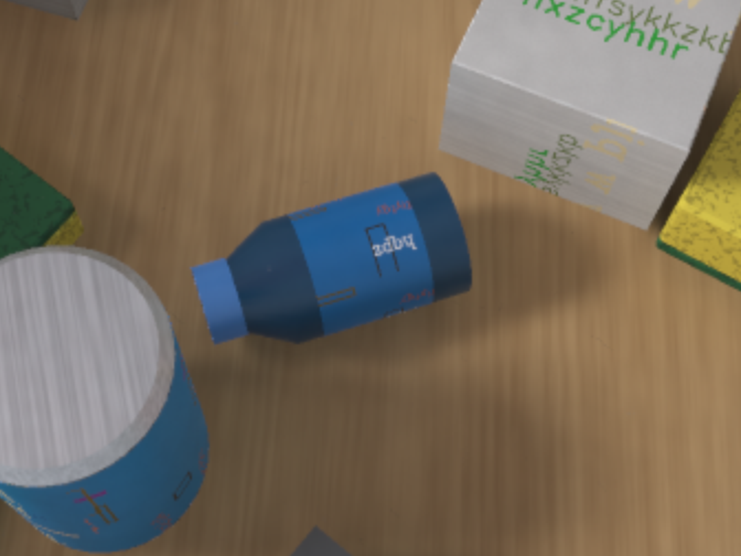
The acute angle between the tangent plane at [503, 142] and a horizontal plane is 90 degrees.
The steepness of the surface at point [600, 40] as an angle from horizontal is 0 degrees.
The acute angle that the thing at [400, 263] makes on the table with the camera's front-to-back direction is 68 degrees.
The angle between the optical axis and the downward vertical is 23 degrees.
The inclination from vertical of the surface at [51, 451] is 90 degrees.
